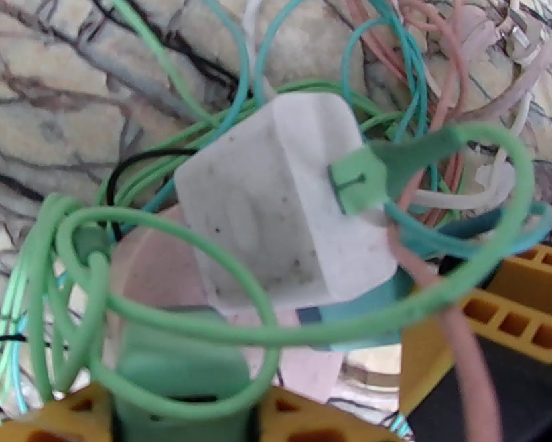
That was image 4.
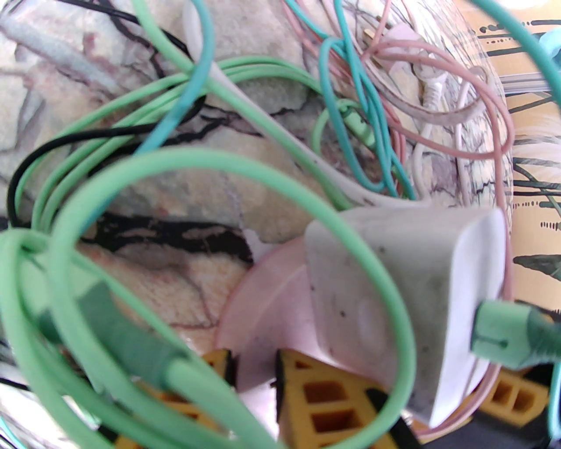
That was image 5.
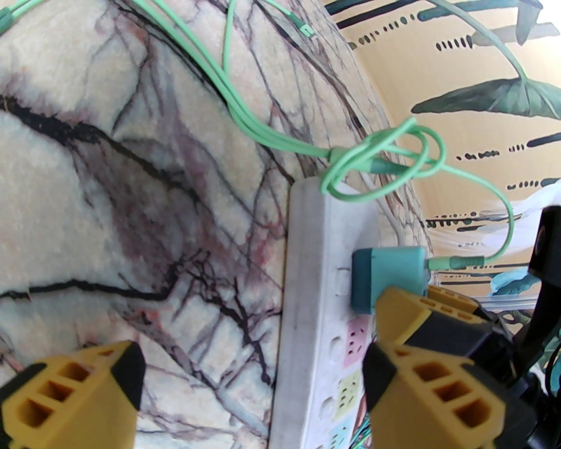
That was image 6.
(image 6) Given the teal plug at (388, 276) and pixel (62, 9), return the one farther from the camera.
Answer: teal plug at (388, 276)
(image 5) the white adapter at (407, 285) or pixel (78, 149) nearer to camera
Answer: white adapter at (407, 285)
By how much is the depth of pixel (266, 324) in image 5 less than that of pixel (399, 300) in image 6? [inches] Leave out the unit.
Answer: 1.7
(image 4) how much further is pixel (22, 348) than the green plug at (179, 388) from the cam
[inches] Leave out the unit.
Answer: 4.0
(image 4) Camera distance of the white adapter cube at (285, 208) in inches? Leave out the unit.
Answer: 4.5
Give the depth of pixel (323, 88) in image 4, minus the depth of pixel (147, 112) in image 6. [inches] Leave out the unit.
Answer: 3.8
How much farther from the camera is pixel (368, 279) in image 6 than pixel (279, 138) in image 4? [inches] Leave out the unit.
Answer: 1.9
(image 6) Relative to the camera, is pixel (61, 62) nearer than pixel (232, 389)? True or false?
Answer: true
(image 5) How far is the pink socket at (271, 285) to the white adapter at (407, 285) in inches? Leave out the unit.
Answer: 2.1
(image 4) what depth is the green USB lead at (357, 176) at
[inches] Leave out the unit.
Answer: 4.5
